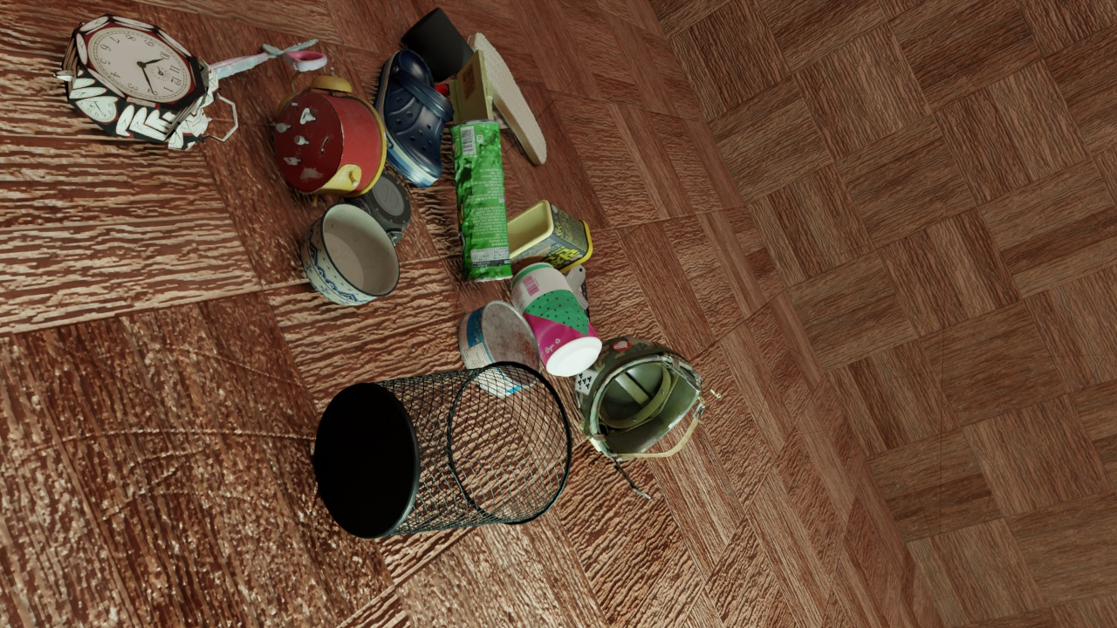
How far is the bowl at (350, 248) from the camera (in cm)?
90.2
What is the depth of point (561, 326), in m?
1.155
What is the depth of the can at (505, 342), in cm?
111.3
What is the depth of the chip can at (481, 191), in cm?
112.6
